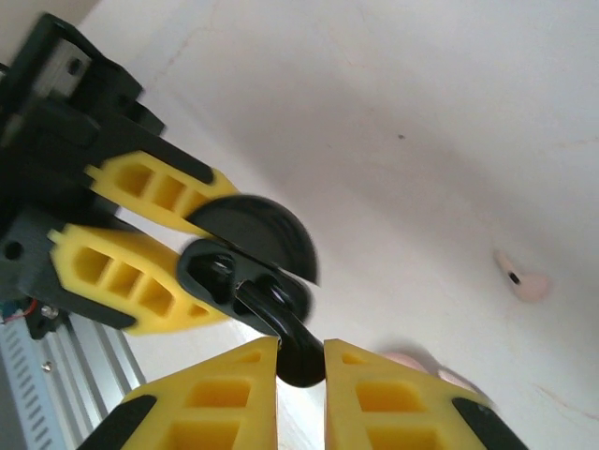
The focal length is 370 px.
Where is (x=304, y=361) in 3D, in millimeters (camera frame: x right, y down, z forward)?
(2, 33, 86)

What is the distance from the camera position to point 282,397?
250 mm

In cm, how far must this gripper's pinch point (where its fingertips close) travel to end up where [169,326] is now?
5.5

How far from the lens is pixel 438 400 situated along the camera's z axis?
62 millimetres

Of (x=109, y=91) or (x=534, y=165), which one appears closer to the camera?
(x=109, y=91)

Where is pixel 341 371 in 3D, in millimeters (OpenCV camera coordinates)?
(9, 29, 72)

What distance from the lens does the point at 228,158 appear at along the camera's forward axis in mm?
324

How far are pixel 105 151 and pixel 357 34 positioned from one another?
0.258 m

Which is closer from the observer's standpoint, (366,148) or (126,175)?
(126,175)

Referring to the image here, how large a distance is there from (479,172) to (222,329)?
21.6cm

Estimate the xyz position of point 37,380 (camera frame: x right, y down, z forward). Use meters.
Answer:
(-0.245, 0.148, 0.343)

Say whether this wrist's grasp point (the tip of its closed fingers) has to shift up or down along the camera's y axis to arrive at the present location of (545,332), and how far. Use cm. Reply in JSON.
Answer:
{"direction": "down", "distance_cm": 2.6}

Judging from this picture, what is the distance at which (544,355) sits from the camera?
0.199 metres

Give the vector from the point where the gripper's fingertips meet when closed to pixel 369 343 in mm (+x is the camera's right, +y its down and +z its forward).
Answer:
(45, 43, 143)

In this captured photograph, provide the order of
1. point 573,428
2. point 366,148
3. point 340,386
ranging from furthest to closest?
1. point 366,148
2. point 573,428
3. point 340,386

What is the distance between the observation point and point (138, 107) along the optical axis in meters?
0.160

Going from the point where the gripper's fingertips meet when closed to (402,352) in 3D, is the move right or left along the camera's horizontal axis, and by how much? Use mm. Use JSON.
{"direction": "right", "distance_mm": 64}

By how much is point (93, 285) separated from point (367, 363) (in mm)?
91

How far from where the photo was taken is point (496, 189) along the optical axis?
0.758ft

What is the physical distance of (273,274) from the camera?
11.7cm

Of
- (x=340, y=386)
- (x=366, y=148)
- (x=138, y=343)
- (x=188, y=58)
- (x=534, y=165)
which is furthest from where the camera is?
(x=188, y=58)

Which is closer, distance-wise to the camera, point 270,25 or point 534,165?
point 534,165

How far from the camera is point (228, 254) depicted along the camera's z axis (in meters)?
0.121

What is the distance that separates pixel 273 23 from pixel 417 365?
0.316 meters

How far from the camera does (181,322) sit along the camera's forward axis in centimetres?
12.6

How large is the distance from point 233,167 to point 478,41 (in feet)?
0.693

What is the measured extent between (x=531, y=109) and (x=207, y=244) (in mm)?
229
